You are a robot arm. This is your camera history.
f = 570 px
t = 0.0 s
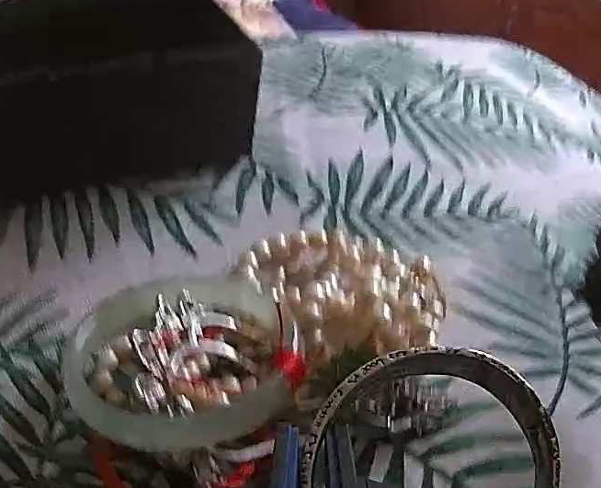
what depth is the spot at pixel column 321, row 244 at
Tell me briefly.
The spot at pixel column 321, row 244 sits about 206 mm away.
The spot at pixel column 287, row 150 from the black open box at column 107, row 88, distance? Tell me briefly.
Roughly 98 mm in a straight line.
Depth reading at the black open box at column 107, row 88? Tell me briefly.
About 202 mm from the camera.
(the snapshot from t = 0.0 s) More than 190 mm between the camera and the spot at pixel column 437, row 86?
yes
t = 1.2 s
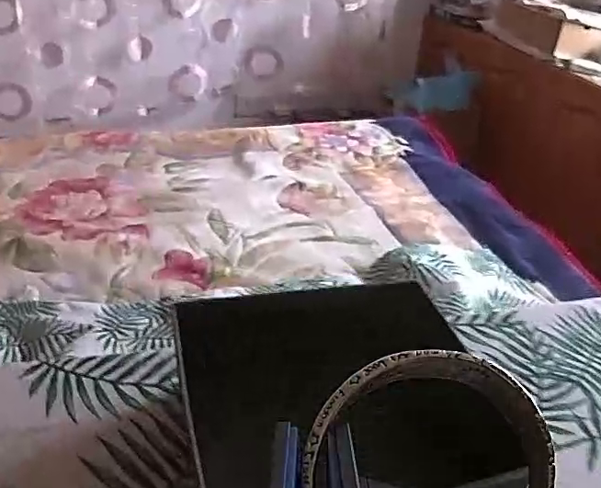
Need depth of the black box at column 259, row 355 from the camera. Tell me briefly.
About 277 mm.
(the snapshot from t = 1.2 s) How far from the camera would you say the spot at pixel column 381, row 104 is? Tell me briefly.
2228 mm or so.
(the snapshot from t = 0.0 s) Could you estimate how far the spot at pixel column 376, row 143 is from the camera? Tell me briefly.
Approximately 289 mm.
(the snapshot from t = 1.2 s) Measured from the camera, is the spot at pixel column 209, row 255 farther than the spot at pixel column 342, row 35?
no
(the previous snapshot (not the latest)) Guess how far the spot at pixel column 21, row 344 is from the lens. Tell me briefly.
The camera is 167 mm from the spot at pixel column 21, row 344.
